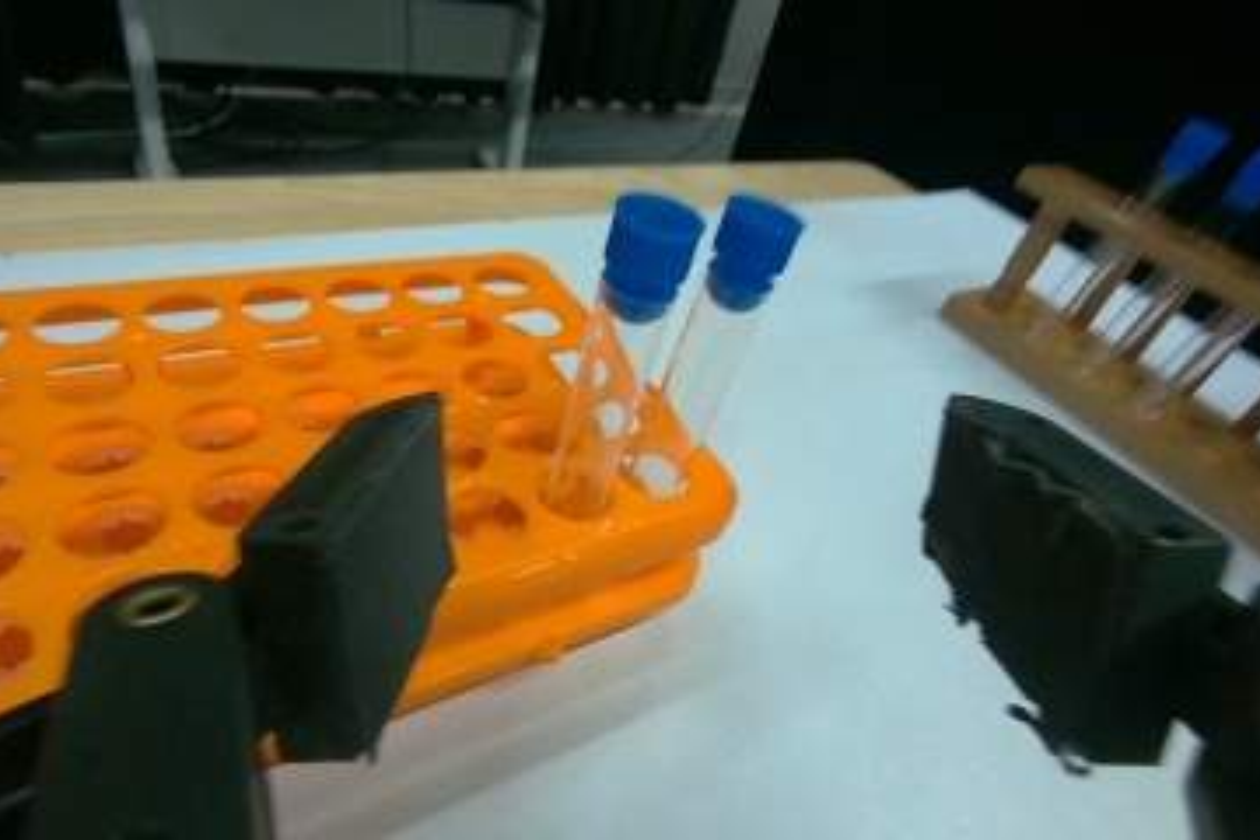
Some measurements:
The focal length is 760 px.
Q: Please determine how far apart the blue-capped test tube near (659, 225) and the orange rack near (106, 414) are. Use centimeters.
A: 12.6 centimeters.
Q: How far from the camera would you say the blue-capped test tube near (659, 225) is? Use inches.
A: 5.0 inches.
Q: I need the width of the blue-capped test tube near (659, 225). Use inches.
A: 0.6 inches.
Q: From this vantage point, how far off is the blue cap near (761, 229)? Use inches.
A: 5.7 inches.
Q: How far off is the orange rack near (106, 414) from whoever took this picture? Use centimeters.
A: 16.2 centimeters.
